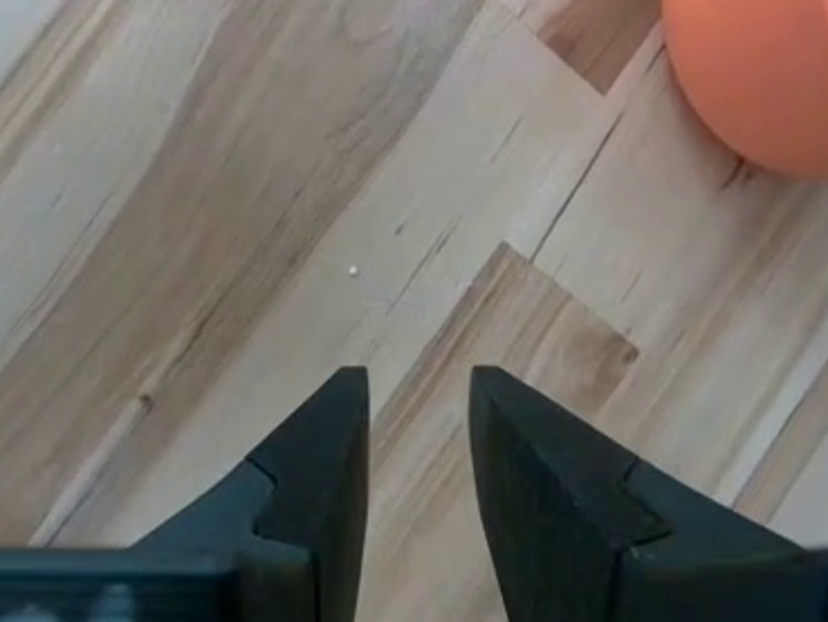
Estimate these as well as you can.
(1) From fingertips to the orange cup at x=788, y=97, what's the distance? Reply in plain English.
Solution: Measured at the fingertips, my distance to the orange cup at x=788, y=97 is 8.7cm.
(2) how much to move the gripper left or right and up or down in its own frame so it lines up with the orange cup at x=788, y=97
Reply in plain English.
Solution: The in-plane displacement from the gripper axis to the orange cup at x=788, y=97 amounts to 6.7cm right and 4.1cm up.
